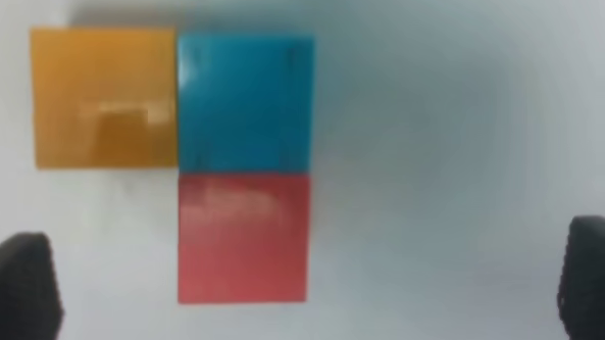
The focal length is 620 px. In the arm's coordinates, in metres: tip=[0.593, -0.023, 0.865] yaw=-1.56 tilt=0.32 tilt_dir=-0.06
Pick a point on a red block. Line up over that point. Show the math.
Red block: at (243, 222)
Spot straight below the gripper: (275, 178)
Error right in the image ≈ -0.009 m
Error up in the image ≈ -0.013 m
Image right, in the arm's axes = (cos(yaw), sin(yaw)) = (cos(-1.56), sin(-1.56)) = (0.011, -1.000)
Image up, in the arm's axes = (-sin(yaw), cos(yaw)) = (1.000, 0.011)
Move = error right · image right + error up · image up = -0.009 · (0.011, -1.000) + (-0.013) · (1.000, 0.011) = (-0.013, 0.009) m
Target = tip + move = (0.593, -0.023) + (-0.013, 0.009) = (0.580, -0.014) m
Distance to move = √((-0.013)² + 0.009²) = 0.016 m
Already lined up (within 0.02 m)? 0.016 < 0.02, so yes
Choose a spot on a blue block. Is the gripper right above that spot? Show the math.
Blue block: at (245, 84)
Spot straight below the gripper: (275, 178)
Error right in the image ≈ -0.009 m
Error up in the image ≈ 0.029 m
Image right, in the arm's axes = (cos(yaw), sin(yaw)) = (cos(-1.56), sin(-1.56)) = (0.011, -1.000)
Image up, in the arm's axes = (-sin(yaw), cos(yaw)) = (1.000, 0.011)
Move = error right · image right + error up · image up = -0.009 · (0.011, -1.000) + 0.029 · (1.000, 0.011) = (0.029, 0.009) m
Target = tip + move = (0.593, -0.023) + (0.029, 0.009) = (0.622, -0.014) m
Distance to move = √(0.029² + 0.009²) = 0.030 m
Lined up (within 0.02 m)? 0.030 ≥ 0.02, so no
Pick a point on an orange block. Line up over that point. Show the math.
Orange block: at (105, 82)
Spot straight below the gripper: (275, 178)
Error right in the image ≈ -0.051 m
Error up in the image ≈ 0.030 m
Image right, in the arm's axes = (cos(yaw), sin(yaw)) = (cos(-1.56), sin(-1.56)) = (0.011, -1.000)
Image up, in the arm's axes = (-sin(yaw), cos(yaw)) = (1.000, 0.011)
Move = error right · image right + error up · image up = -0.051 · (0.011, -1.000) + 0.030 · (1.000, 0.011) = (0.029, 0.051) m
Target = tip + move = (0.593, -0.023) + (0.029, 0.051) = (0.622, 0.028) m
Distance to move = √(0.029² + 0.051²) = 0.059 m
Already lined up (within 0.02 m)? 0.059 ≥ 0.02, so no
